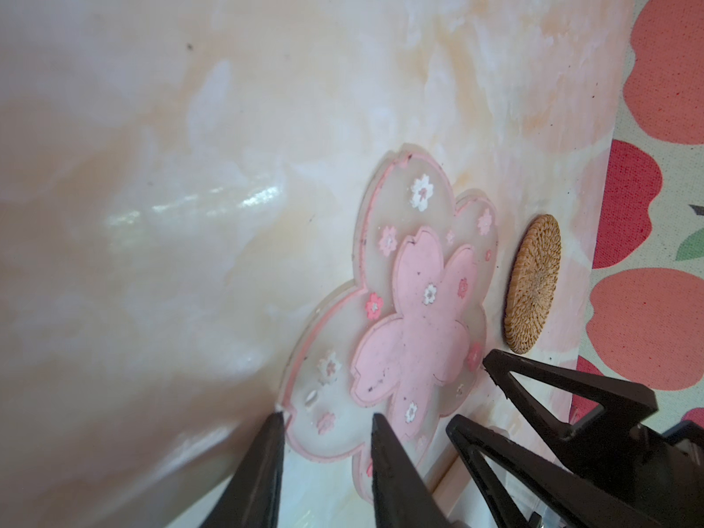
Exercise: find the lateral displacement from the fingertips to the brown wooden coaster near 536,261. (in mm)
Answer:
163 mm right
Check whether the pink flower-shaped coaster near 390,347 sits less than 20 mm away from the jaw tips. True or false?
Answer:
False
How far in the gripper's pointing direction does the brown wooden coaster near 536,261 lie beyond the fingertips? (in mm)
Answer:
Approx. 138 mm
